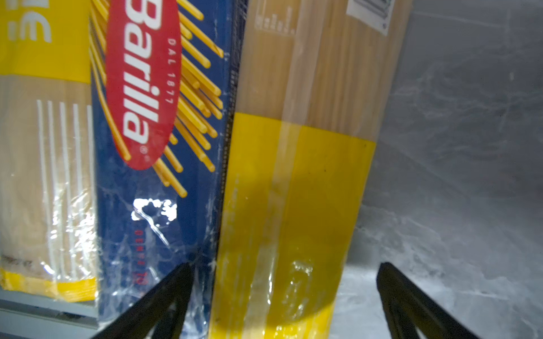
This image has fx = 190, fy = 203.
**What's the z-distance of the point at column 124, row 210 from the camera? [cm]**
I'd say 8.9 cm.

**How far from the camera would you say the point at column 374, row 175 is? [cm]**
Roughly 11.8 cm from the viewpoint.

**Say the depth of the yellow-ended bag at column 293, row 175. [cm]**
Maybe 8.7 cm.

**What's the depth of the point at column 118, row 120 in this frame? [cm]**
It's about 8.4 cm away.

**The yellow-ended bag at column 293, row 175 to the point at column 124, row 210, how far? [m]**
Roughly 0.082 m.

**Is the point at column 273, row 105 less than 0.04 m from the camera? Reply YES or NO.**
NO.

